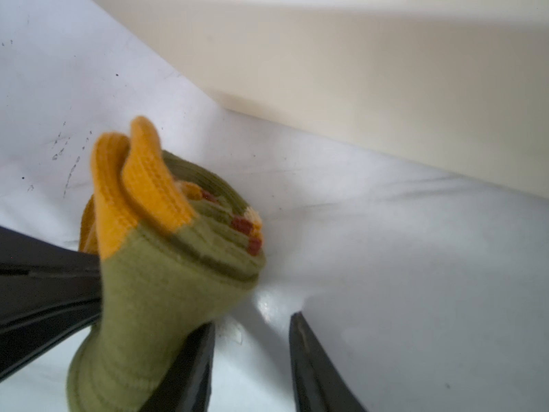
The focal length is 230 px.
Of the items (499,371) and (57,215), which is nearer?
(499,371)

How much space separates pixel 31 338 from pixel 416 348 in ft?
0.483

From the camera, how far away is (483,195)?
3.40 inches

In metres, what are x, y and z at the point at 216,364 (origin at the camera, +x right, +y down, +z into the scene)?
(-0.029, 0.072, 0.114)

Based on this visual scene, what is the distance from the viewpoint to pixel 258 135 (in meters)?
0.106

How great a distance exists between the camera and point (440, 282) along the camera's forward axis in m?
0.090

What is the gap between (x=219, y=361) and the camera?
114mm

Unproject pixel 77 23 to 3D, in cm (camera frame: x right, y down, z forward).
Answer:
(-13.8, -12.0, 14.1)

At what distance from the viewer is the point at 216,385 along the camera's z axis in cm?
11.4

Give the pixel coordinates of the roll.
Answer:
(157,303)

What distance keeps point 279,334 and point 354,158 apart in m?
0.078

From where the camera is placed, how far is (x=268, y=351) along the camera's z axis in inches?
4.23

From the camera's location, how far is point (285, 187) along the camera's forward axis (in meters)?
0.104

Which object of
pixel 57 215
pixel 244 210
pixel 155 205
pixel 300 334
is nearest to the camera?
pixel 155 205

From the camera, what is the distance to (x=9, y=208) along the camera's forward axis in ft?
0.530

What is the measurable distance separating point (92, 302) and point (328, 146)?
11.0 cm

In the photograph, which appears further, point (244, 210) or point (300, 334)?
point (244, 210)

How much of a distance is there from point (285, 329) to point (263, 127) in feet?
0.281
